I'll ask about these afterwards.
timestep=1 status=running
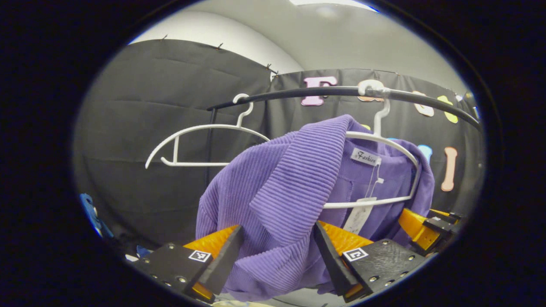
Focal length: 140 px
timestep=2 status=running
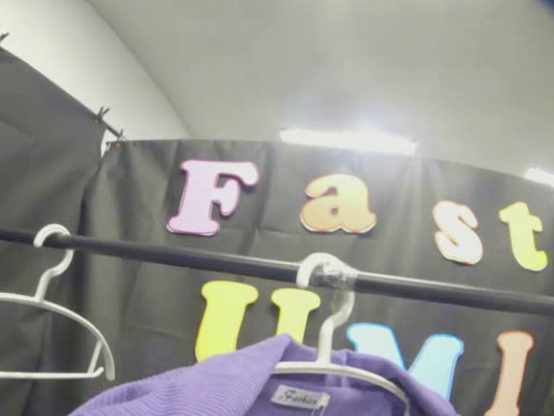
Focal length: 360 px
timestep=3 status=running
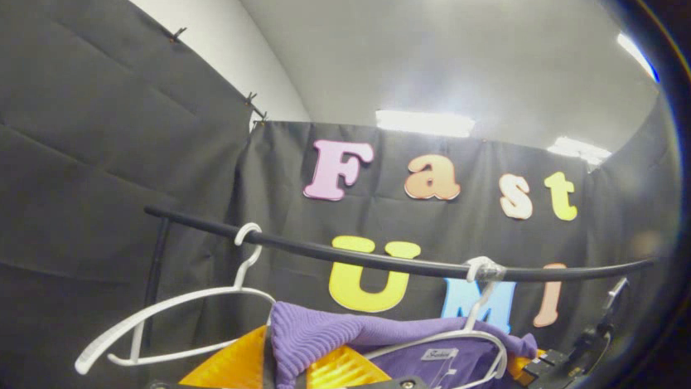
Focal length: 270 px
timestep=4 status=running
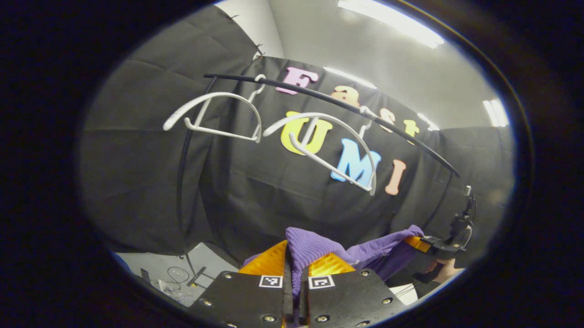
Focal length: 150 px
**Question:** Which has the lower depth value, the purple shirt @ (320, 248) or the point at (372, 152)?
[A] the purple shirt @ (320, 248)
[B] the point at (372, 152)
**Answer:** A

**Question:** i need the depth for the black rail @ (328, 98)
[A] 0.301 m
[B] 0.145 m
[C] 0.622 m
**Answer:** A

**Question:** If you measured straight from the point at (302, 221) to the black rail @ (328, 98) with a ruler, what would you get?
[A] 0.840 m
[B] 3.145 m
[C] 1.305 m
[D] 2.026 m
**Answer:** A

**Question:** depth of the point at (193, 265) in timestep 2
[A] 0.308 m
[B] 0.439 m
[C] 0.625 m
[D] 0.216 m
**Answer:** A

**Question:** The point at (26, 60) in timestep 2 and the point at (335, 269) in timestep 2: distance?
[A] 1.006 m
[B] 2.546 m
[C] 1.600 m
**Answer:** C

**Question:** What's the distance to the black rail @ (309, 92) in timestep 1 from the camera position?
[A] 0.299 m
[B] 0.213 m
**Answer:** B

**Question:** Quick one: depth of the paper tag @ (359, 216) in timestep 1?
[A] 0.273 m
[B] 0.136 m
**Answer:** B

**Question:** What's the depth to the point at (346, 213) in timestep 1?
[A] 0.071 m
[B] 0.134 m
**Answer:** B

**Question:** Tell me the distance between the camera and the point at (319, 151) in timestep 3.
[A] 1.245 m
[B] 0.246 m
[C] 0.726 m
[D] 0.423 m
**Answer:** A

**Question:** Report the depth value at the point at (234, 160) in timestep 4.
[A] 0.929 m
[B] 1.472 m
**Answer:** A

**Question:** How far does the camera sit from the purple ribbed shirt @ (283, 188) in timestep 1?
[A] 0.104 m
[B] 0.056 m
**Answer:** A

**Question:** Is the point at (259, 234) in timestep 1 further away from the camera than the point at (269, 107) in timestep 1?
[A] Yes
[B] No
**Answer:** B

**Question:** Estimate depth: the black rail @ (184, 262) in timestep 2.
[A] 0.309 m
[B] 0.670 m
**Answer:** A

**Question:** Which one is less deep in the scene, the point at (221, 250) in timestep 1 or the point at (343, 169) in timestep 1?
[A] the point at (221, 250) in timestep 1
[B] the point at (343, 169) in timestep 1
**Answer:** A

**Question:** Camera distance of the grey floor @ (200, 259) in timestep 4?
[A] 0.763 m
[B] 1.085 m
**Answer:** A

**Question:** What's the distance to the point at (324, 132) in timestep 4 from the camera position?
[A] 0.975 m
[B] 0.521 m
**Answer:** A

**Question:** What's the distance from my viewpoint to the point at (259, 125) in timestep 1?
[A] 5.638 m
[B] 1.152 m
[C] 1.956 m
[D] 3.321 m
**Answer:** B

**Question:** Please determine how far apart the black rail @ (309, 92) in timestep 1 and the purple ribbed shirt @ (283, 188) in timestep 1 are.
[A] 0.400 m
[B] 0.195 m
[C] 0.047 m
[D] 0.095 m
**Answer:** B

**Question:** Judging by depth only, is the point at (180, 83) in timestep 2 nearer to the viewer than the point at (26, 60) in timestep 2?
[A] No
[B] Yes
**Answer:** A

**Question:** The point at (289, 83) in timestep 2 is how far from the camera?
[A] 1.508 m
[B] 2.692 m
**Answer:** B

